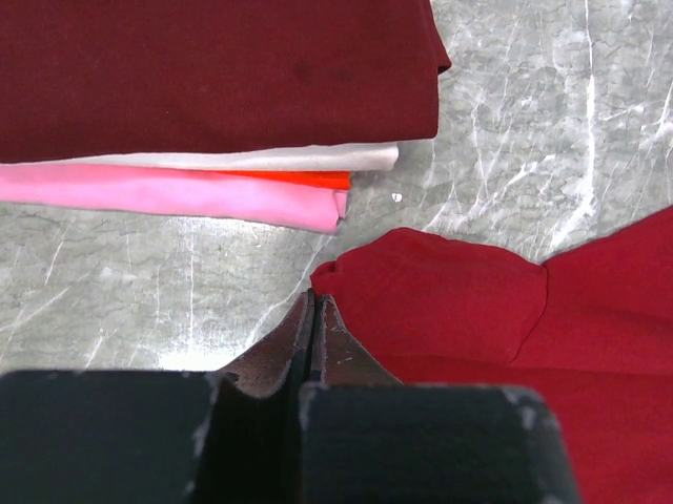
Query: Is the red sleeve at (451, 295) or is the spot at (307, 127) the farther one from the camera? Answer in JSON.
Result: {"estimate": "red sleeve at (451, 295)"}
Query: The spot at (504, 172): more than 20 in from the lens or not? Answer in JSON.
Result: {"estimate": false}
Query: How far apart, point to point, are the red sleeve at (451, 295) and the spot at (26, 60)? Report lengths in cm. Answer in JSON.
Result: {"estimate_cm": 25.9}
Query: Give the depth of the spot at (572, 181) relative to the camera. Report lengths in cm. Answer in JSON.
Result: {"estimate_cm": 30.5}
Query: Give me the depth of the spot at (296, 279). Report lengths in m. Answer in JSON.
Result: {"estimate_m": 0.288}
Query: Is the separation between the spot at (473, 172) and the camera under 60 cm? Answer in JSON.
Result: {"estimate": true}
